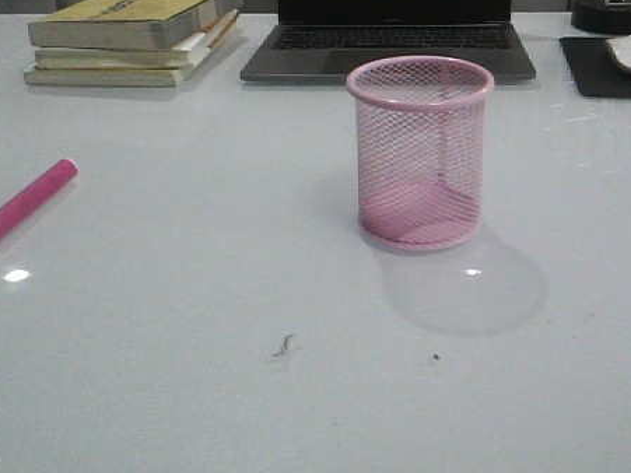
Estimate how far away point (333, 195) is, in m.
0.496
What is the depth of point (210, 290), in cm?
39.1
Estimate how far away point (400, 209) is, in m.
0.410
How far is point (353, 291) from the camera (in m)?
0.389
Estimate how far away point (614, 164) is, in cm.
53.4
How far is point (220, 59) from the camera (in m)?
0.797
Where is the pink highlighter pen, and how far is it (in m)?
(66, 170), 0.500 m
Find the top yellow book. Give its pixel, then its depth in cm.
(164, 14), 71.9 cm
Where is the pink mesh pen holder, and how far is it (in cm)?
(421, 119), 38.5 cm
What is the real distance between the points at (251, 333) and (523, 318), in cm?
14.4
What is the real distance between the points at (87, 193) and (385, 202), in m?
0.235
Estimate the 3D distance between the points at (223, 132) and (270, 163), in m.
0.082
